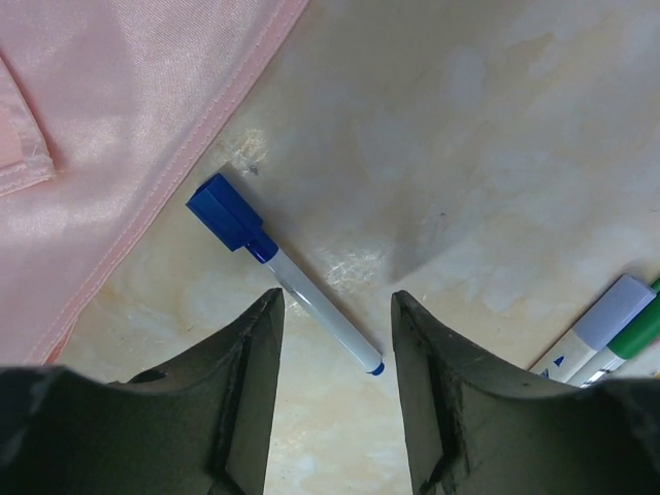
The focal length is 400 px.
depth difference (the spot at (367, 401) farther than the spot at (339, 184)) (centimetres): 5
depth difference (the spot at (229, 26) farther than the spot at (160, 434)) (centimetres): 6
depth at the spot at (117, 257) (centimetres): 15
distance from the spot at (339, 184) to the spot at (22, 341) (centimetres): 14
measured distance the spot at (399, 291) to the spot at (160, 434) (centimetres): 10
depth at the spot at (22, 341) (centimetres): 16
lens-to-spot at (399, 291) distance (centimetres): 15
